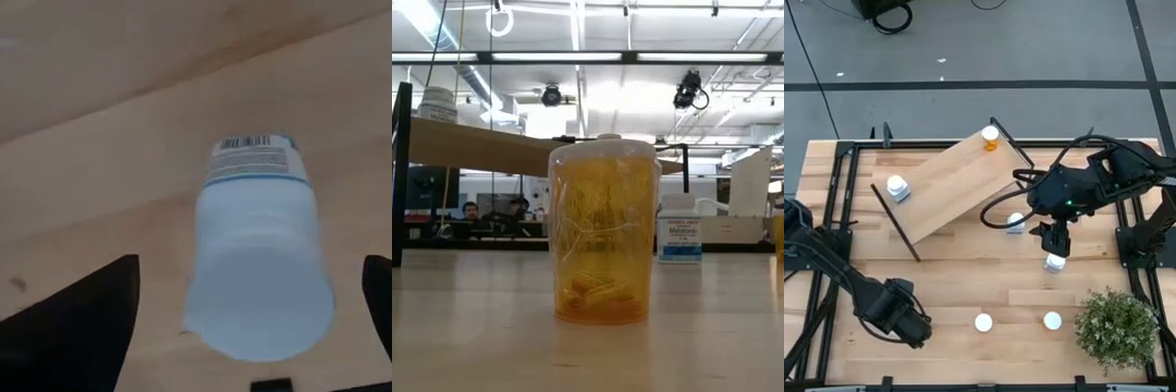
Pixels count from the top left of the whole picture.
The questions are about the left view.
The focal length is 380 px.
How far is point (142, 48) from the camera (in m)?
0.153
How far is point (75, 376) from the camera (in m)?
0.069
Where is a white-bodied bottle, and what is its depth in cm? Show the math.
Position in the image: (257, 257)
Edge pixels: (194, 248), (321, 248)
Apparent span = 321 − 194 = 127 px
Physical span ≈ 3.4 cm
Distance = focal length × physical span ÷ apparent span = 380 × 3.4 ÷ 127 = 10.2 cm
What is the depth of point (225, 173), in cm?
11.3
